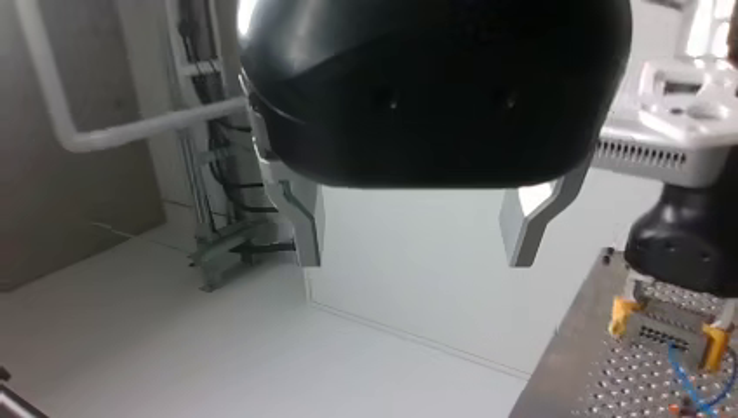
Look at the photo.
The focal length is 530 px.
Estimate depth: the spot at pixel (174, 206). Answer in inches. ~99.1 in
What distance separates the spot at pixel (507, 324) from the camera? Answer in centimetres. ~146.6 cm
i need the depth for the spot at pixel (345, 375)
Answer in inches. ~60.7 in
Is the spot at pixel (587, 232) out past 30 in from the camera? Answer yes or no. yes
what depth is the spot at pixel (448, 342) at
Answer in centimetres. ~160.6 cm
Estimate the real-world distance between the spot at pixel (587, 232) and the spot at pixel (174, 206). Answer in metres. ~1.931 m
